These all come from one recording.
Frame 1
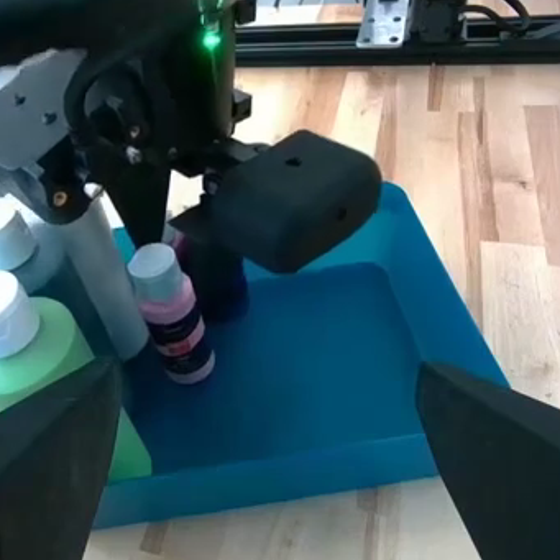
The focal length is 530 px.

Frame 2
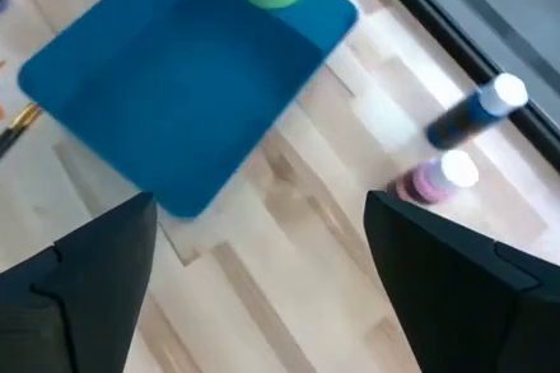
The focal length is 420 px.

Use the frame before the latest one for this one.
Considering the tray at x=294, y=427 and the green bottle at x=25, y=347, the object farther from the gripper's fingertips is the tray.
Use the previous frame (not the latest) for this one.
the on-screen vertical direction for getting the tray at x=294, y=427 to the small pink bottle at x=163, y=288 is up
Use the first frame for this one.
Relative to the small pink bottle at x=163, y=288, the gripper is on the right.
